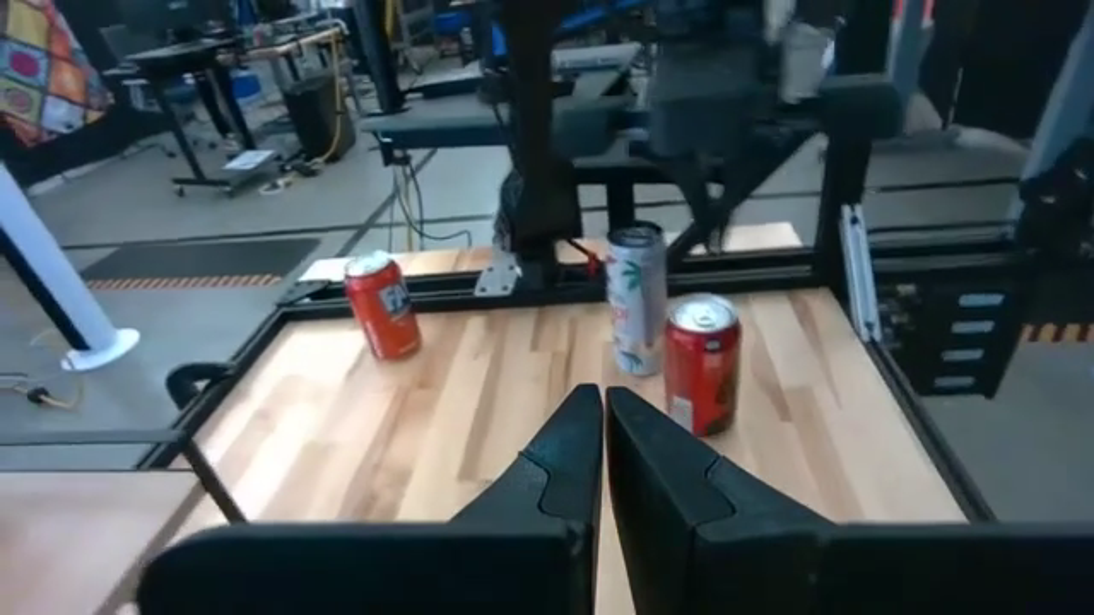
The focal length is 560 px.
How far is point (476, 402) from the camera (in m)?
0.588
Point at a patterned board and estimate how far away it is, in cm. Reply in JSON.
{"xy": [55, 94], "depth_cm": 443.3}
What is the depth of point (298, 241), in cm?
306.7
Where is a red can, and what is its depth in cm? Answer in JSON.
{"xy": [705, 323], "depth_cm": 44.8}
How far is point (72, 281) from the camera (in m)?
2.216
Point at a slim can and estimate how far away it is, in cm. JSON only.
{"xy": [636, 241], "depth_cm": 51.2}
